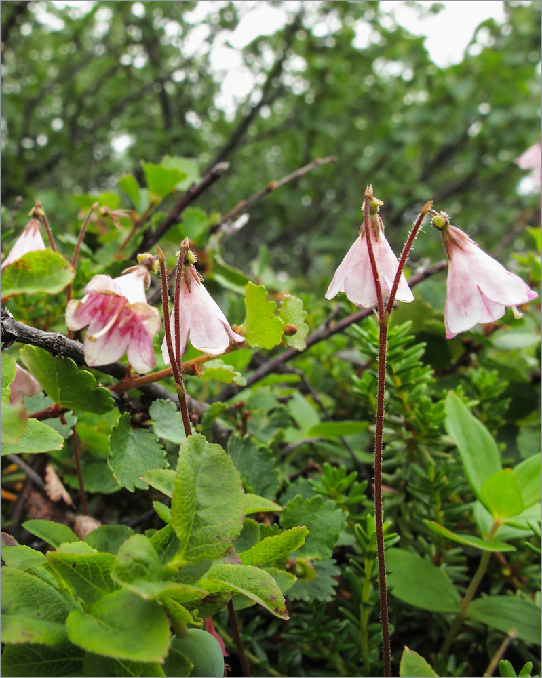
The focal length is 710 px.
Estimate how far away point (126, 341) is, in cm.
8.7
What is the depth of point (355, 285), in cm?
8.9
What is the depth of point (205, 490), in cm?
7.2
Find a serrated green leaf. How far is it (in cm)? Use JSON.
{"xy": [203, 501], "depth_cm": 7.2}
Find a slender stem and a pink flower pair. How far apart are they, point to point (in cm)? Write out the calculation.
Slender stem: at (177, 342), depth ≈ 8.1 cm
Pink flower pair: at (464, 279), depth ≈ 9.0 cm
Offset in the image plane ≈ 3.6 cm
Depth offset = 9.0 - 8.1 = 0.9 cm
Total distance = √(offset in the image plane² + depth offset²) = √(3.6² + 0.9²) = 3.7 cm
